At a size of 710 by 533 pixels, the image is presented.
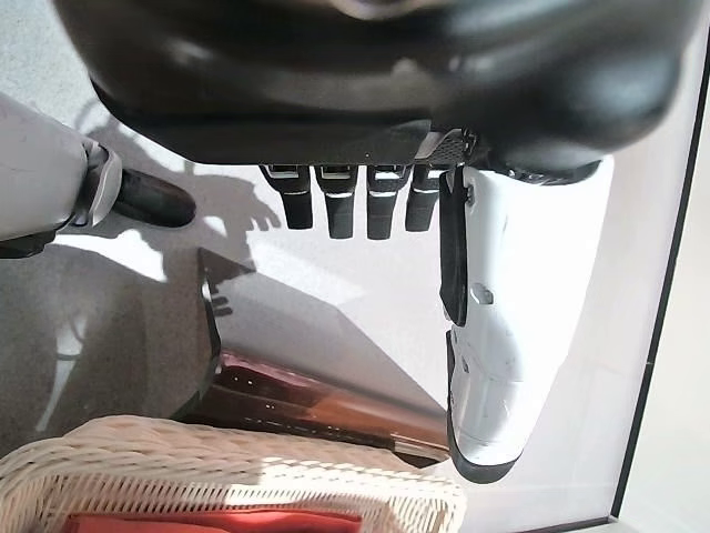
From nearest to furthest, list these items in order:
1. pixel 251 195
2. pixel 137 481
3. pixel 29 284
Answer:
pixel 137 481
pixel 29 284
pixel 251 195

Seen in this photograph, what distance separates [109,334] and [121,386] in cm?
7.3

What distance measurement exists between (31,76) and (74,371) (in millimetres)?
384

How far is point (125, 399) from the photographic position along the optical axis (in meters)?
0.492

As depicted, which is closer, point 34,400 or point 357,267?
point 34,400

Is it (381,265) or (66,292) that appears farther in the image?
(381,265)

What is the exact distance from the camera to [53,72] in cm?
47.8

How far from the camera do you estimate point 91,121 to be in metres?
0.502

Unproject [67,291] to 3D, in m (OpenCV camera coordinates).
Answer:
(-0.375, 0.039, 0.457)

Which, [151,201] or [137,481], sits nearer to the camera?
[137,481]

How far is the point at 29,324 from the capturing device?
1.435ft

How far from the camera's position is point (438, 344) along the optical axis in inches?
33.24

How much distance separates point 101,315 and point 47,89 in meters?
0.305

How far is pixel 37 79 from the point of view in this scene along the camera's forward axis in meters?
0.469

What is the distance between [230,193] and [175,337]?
0.790 feet

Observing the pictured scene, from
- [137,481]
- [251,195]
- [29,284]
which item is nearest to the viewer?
[137,481]

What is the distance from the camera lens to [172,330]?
524 millimetres

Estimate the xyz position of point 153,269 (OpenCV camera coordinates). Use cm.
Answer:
(-29.8, 1.2, 51.2)

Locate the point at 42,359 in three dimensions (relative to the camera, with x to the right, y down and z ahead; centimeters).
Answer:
(-39.5, 12.1, 44.4)

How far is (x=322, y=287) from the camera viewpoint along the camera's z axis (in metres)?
0.704

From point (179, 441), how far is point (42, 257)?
35.0 cm

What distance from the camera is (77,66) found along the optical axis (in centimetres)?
49.3

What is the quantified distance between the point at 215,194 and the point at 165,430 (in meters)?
0.421
